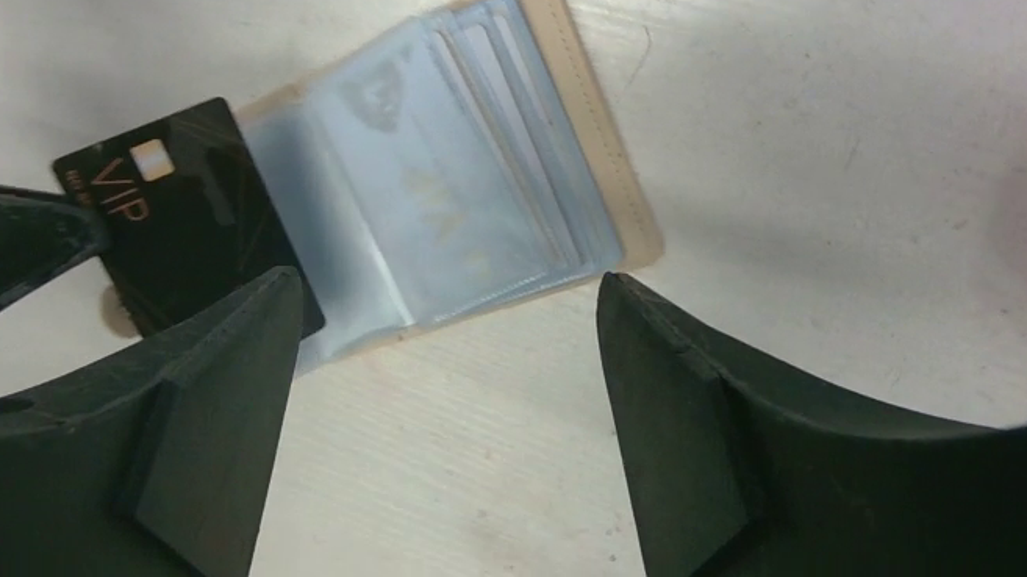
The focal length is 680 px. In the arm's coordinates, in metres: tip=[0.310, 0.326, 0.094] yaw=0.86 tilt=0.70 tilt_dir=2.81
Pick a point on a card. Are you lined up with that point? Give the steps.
Card: at (169, 179)
Going straight down, the gripper lands at: (524, 201)
Gap right in the picture ≈ -0.101 m
Gap up in the picture ≈ 0.011 m
Picture right, in the arm's axes = (cos(yaw), sin(yaw)) = (cos(0.86), sin(0.86)) = (0.652, 0.758)
Picture up, in the arm's axes = (-sin(yaw), cos(yaw)) = (-0.758, 0.652)
Move = gap right * picture right + gap up * picture up = -0.101 * (0.652, 0.758) + 0.011 * (-0.758, 0.652) = (-0.074, -0.069) m
Goal = tip + move = (0.310, 0.326) + (-0.074, -0.069) = (0.236, 0.257) m
Length of the move = sqrt((-0.074)^2 + (-0.069)^2) = 0.101 m
Lined up (within 0.02 m)? 0.101 >= 0.02, so no
